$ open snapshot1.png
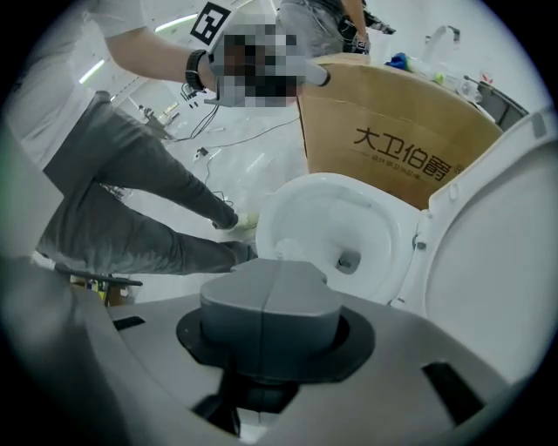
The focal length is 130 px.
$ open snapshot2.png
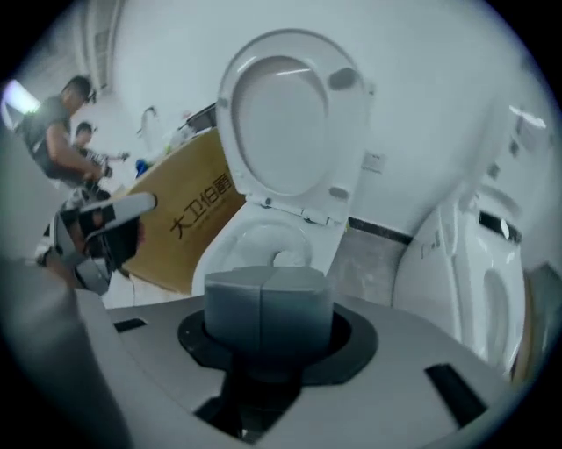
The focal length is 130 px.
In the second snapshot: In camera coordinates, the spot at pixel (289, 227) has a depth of 42.0 cm.
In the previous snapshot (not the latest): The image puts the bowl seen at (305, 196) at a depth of 40.6 cm.
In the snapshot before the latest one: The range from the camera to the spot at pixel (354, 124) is 34.6 cm.
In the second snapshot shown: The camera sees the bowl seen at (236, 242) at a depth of 46.6 cm.
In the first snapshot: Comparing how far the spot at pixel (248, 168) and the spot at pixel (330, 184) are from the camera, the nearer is the spot at pixel (330, 184).
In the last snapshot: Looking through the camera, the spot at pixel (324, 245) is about 33.2 cm away.
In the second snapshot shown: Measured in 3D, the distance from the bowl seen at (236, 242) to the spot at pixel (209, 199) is 24.7 cm.
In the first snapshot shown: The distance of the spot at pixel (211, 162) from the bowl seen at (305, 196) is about 132.0 cm.
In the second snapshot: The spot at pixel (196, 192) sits 48.7 cm from the camera.
